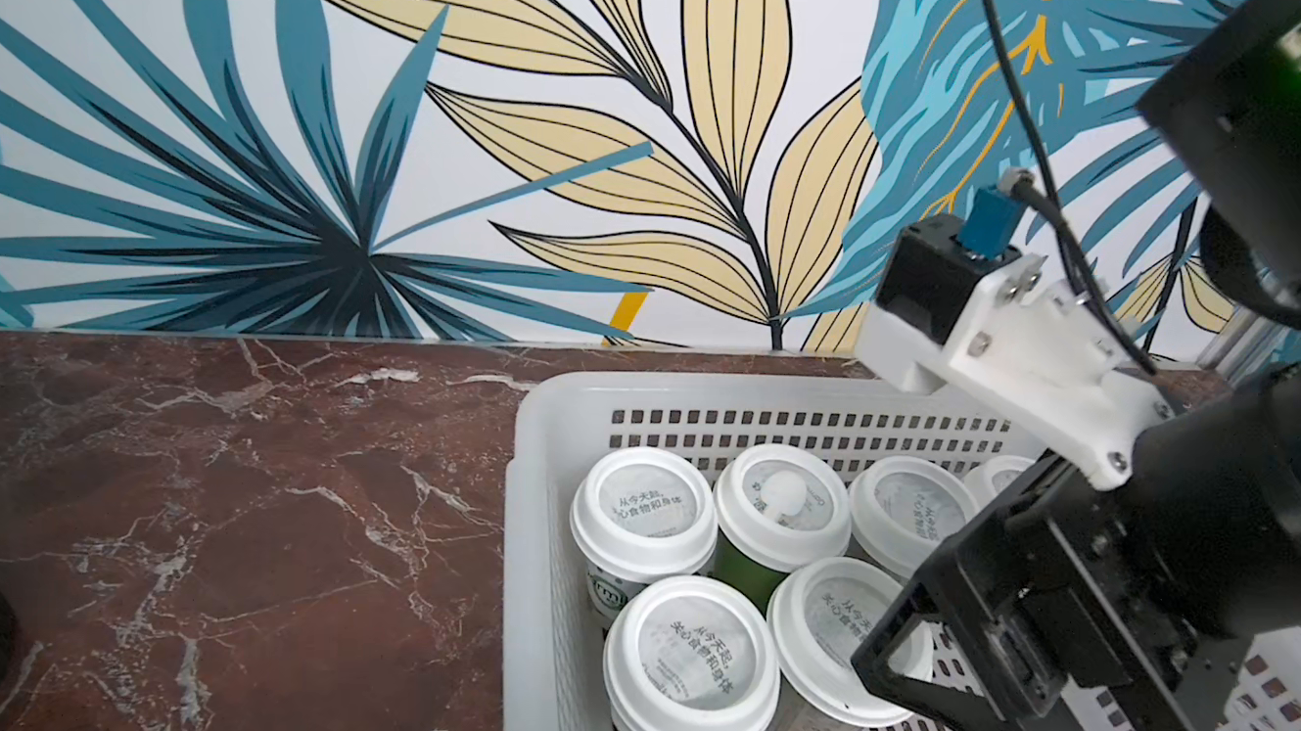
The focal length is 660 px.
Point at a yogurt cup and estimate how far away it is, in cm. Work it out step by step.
Position in the image: (641, 501)
Endpoints: (583, 554), (705, 481)
Size in pixels = √((705 - 583)² + (554 - 481)²) = 142 px
Physical size ≈ 7.2 cm
Depth = focal length · physical size / size in pixels = 660 · 7.2 / 142 = 33.5 cm
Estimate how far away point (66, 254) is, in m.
0.45
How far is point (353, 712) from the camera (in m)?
0.31
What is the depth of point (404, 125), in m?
0.44
